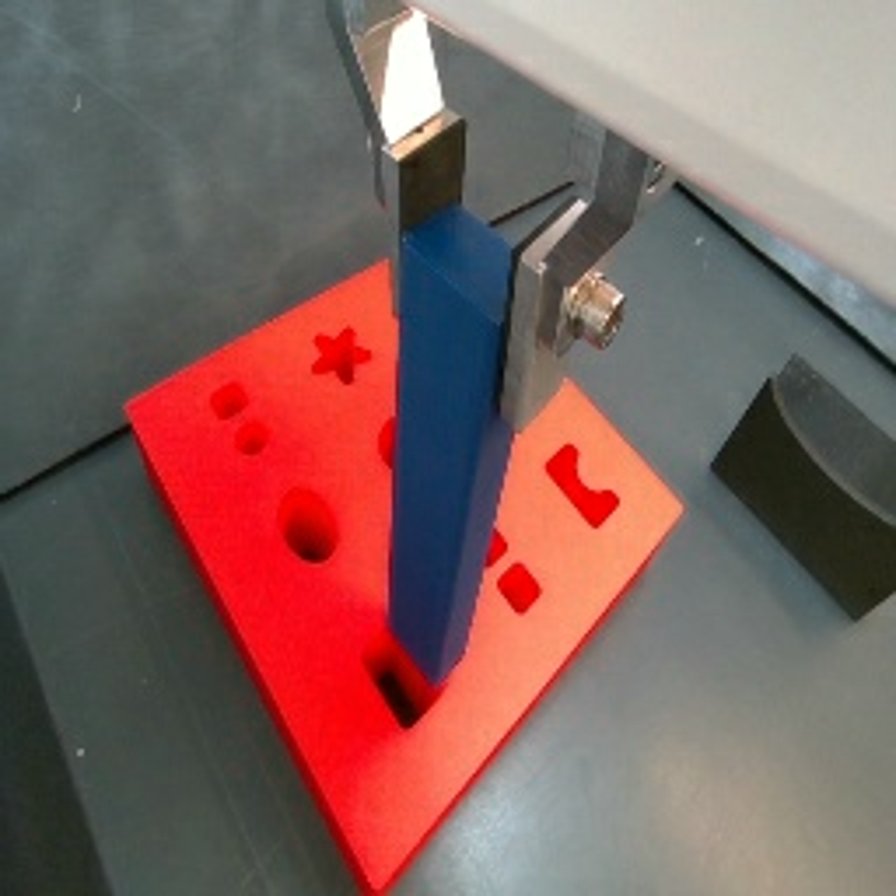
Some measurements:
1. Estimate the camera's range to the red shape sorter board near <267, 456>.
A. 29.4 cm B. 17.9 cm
A
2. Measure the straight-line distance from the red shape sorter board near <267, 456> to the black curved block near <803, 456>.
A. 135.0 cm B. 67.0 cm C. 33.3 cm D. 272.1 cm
C
